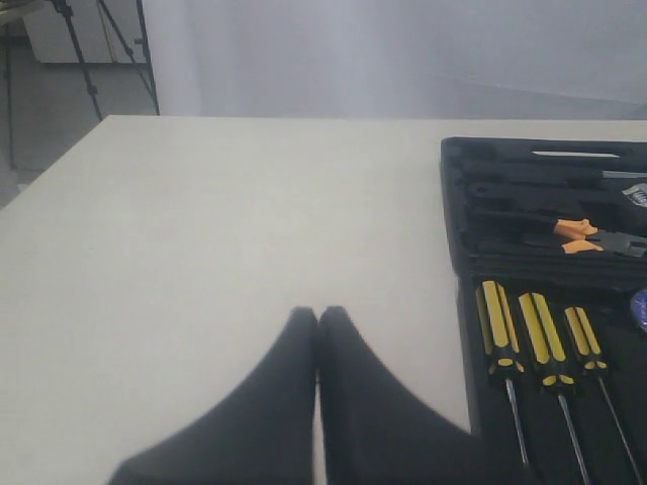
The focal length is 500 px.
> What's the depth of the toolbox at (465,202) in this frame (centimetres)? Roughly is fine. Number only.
46
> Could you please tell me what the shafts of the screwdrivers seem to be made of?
They appear to be metal.
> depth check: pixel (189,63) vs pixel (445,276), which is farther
pixel (189,63)
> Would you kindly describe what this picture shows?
The picture shows a pale, mostly empty tabletop with an open black tool case on the right holding yellow-and-black screwdrivers and orange-handled pliers, with dark gripper fingers at the bottom edge.
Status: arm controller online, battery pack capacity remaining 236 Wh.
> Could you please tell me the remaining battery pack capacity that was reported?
It is 236 Wh.
